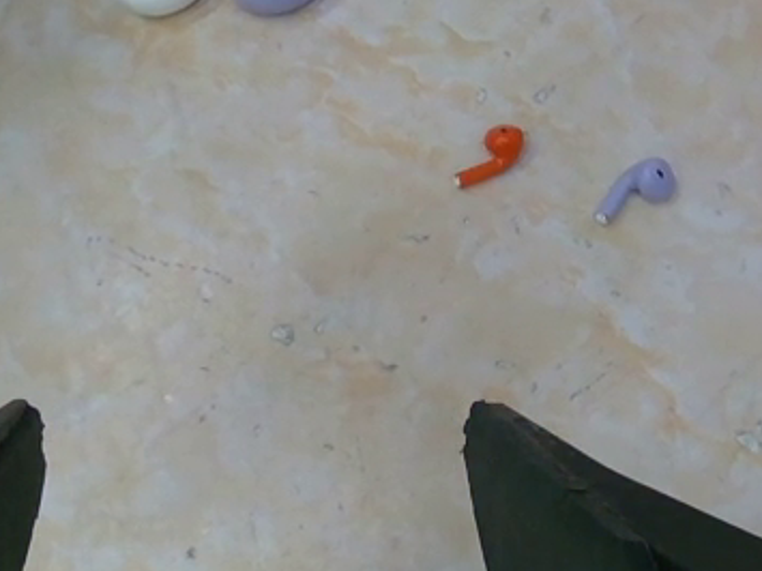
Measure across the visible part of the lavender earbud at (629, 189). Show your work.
Actual size ≈ 2.6 cm
Edges: (604, 200), (672, 173)
Apparent size = √((672 − 604)² + (200 − 173)²) = 73 px
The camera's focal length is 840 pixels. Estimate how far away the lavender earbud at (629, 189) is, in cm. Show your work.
Depth = focal length × actual size / apparent size = 840 × 2.6 / 73 = 29.9 cm
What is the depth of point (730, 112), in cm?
32.8
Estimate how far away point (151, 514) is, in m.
0.320
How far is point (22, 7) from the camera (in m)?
0.414
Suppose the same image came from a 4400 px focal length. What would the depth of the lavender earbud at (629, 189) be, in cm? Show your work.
Depth = focal length × actual size / apparent size = 4400 × 2.6 / 73 = 156.7 cm
